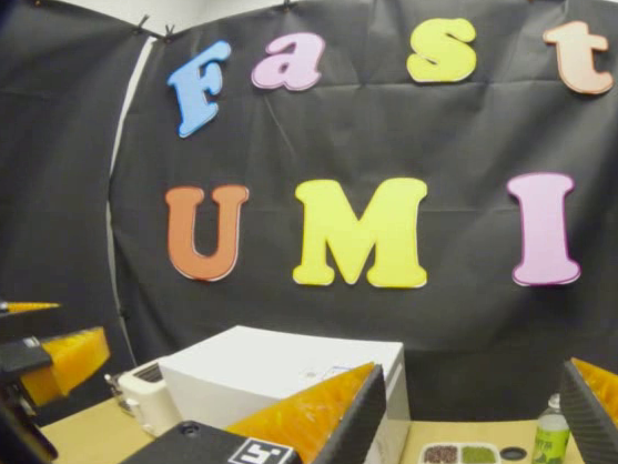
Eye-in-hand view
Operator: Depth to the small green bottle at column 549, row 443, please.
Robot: Estimated at 39.2 cm.
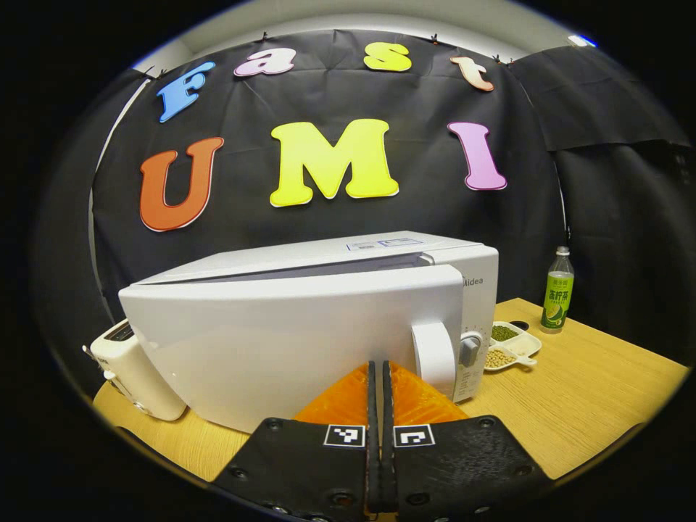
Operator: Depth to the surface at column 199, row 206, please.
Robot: Estimated at 52.0 cm.
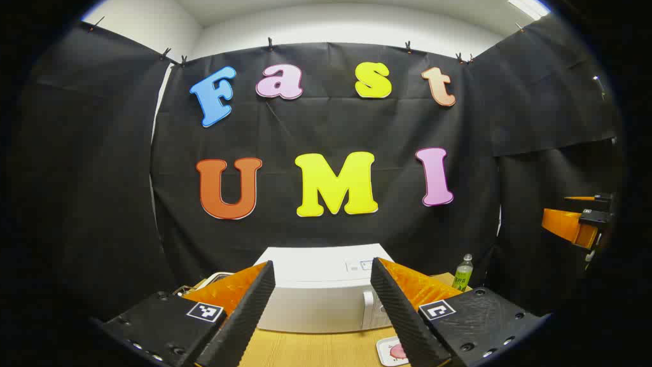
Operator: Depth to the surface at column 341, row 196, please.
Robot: Estimated at 82.5 cm.
